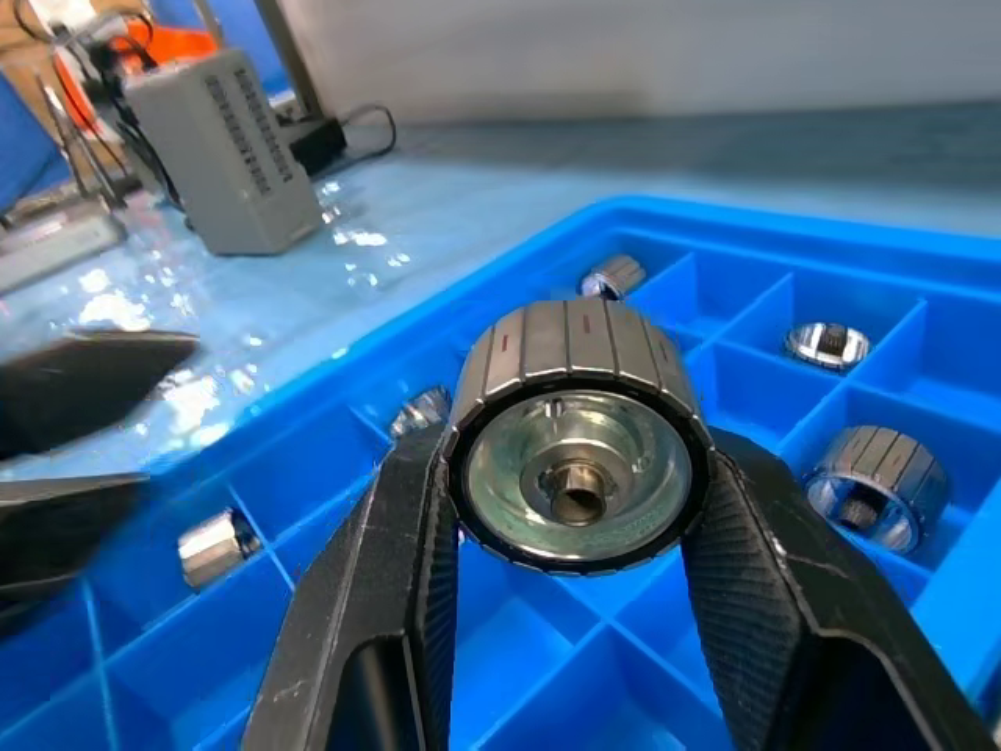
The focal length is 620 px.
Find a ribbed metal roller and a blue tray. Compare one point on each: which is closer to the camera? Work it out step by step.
Ribbed metal roller: at (579, 445), depth ≈ 7.9 cm
Blue tray: at (133, 664), depth ≈ 18.2 cm
Depths: 7.9 < 18.2
Answer: ribbed metal roller
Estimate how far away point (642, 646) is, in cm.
14.1
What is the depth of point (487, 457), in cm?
8.1
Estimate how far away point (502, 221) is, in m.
0.505
